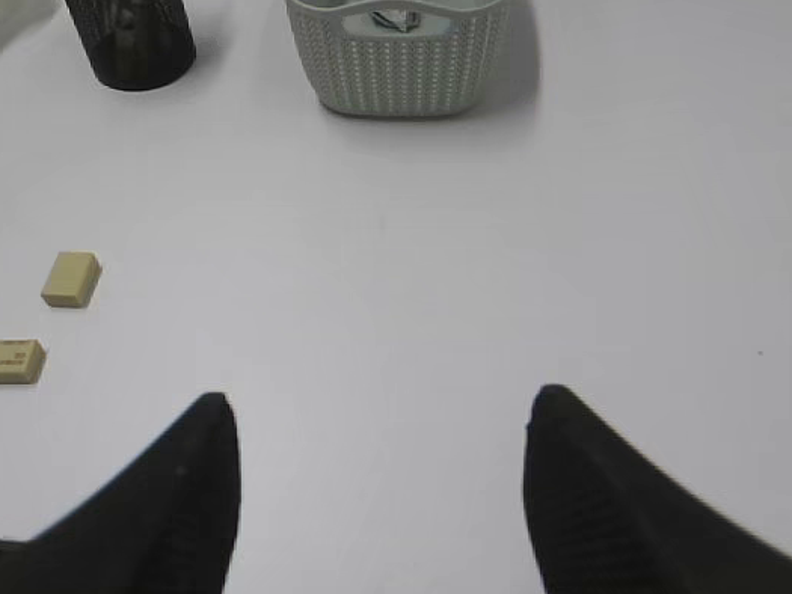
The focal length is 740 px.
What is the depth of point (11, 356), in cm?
39.1
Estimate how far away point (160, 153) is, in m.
0.50
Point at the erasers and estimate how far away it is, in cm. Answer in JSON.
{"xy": [70, 279], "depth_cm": 42.1}
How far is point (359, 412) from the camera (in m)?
0.38
